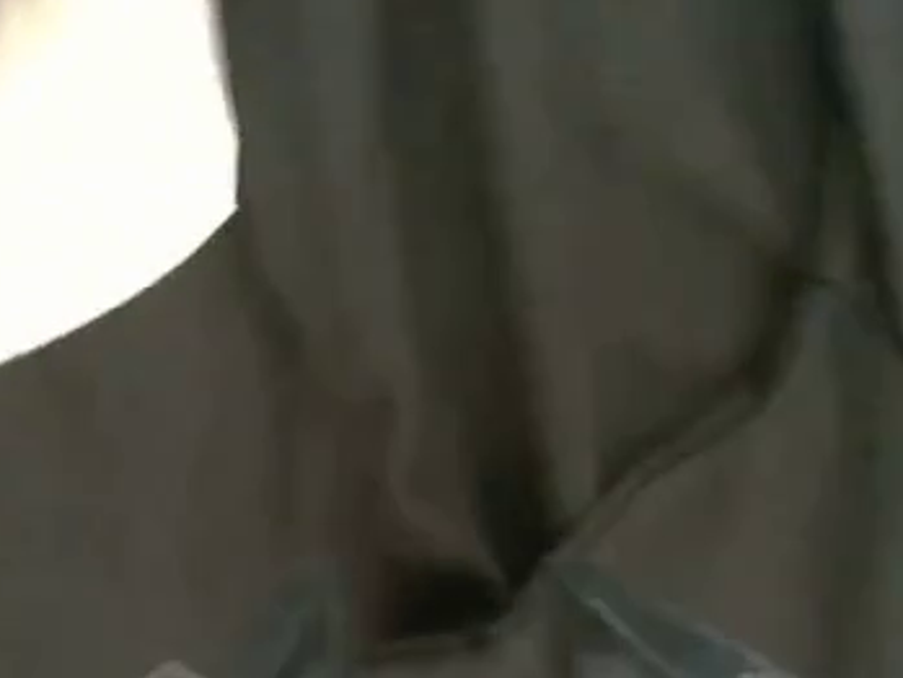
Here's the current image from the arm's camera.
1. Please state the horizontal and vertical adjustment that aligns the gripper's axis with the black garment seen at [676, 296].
Go 4.8 cm right and 2.9 cm up.
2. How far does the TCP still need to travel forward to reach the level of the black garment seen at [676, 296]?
Close to 5.8 cm.
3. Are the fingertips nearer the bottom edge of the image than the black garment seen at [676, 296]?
Yes.
